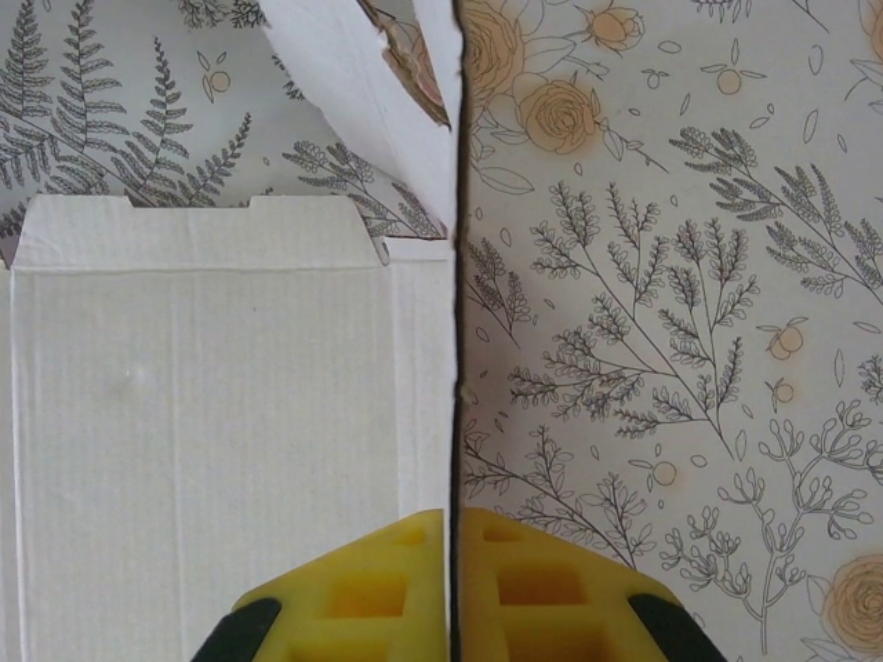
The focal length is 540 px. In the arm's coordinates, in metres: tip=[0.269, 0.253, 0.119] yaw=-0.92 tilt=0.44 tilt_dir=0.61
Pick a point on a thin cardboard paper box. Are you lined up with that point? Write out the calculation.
Thin cardboard paper box: pixel (235, 379)
Where the gripper would land: (442, 428)
Gap right in the image ≈ -0.076 m
Gap up in the image ≈ 0.019 m
Image right, in the arm's axes = (cos(yaw), sin(yaw)) = (cos(-0.92), sin(-0.92)) = (0.606, -0.796)
Image up, in the arm's axes = (-sin(yaw), cos(yaw)) = (0.796, 0.606)
Move = gap right × image right + gap up × image up = -0.076 × (0.606, -0.796) + 0.019 × (0.796, 0.606) = (-0.031, 0.072) m
Target = tip + move = (0.269, 0.253) + (-0.031, 0.072) = (0.238, 0.325) m
Distance to move = √((-0.031)² + 0.072²) = 0.078 m
Lined up (within 0.02 m)? 0.078 ≥ 0.02, so no
